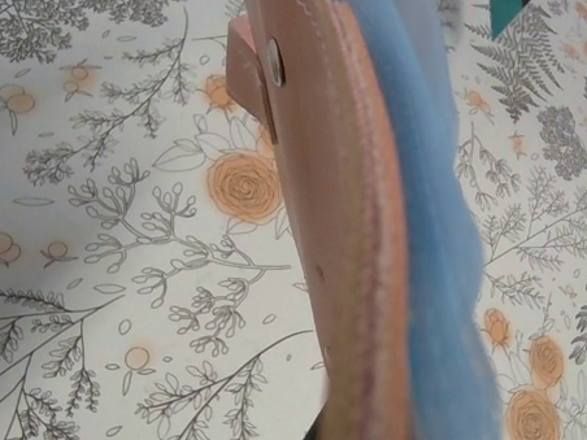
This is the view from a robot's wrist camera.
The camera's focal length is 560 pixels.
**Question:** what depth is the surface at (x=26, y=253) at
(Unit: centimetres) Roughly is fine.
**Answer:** It's about 24 centimetres away.

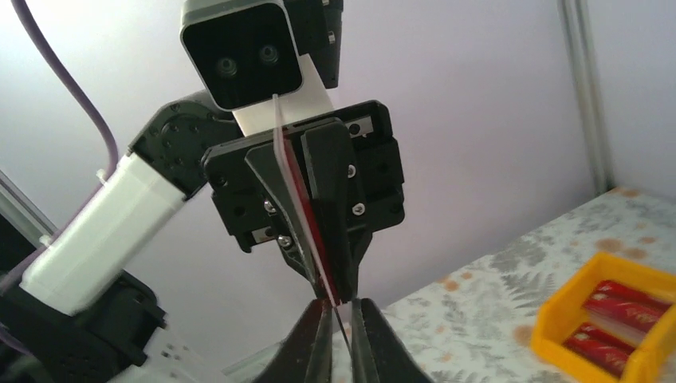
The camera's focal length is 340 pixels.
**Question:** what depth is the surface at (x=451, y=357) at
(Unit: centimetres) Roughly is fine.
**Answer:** It's about 57 centimetres away.

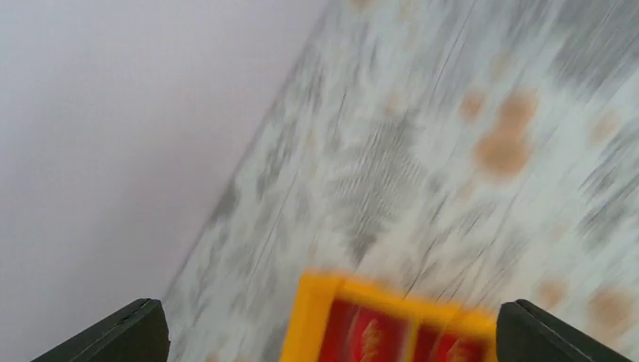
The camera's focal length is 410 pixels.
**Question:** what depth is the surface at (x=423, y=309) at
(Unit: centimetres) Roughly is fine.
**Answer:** It's about 27 centimetres away.

